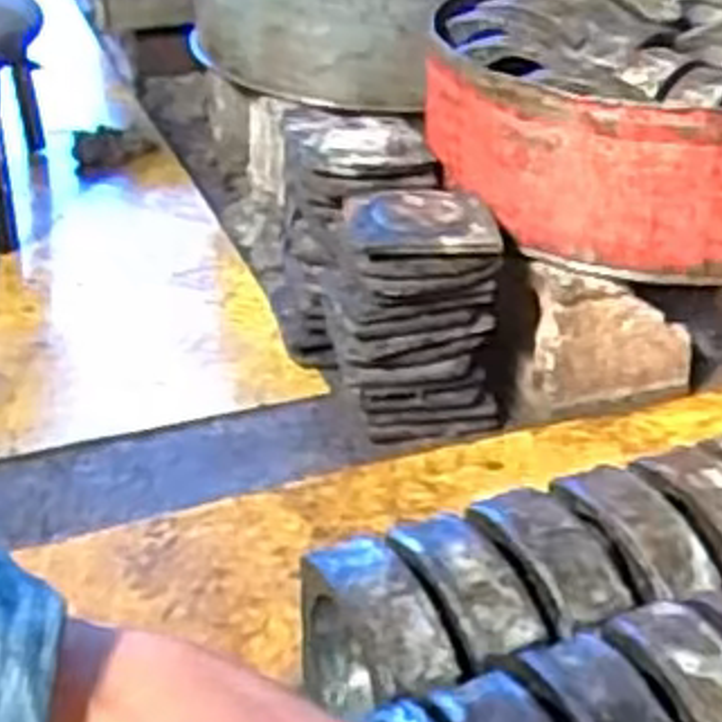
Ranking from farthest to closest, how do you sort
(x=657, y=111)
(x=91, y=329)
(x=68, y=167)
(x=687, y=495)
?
(x=68, y=167), (x=91, y=329), (x=657, y=111), (x=687, y=495)

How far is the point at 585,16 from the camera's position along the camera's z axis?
1.625 meters

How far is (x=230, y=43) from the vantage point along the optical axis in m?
1.868

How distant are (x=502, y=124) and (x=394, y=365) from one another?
0.293 meters

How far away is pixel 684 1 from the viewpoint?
1697 millimetres

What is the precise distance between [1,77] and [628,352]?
36.21 inches

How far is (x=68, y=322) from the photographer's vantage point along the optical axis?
5.683 feet

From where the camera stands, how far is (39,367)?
1.635m

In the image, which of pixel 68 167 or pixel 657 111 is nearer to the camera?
pixel 657 111

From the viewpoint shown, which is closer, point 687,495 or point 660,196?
point 687,495

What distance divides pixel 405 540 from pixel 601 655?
18.3cm

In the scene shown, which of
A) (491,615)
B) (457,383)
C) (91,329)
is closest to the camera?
(491,615)

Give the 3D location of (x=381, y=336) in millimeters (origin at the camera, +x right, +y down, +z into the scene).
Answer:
(23, -28, 1445)

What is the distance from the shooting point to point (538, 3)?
166.2 cm

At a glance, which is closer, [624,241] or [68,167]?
[624,241]

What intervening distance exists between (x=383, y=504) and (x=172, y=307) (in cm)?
47.6

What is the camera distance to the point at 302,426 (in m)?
1.522

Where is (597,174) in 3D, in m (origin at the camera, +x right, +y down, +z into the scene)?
(0.253, -0.200, 1.385)

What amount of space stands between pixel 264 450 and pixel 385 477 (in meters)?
0.144

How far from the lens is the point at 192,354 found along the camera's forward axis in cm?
165.1

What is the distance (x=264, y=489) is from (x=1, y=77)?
741 millimetres

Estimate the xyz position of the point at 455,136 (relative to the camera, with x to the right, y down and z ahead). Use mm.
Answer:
(110, -263, 1513)

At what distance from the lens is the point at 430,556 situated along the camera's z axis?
1.065 m
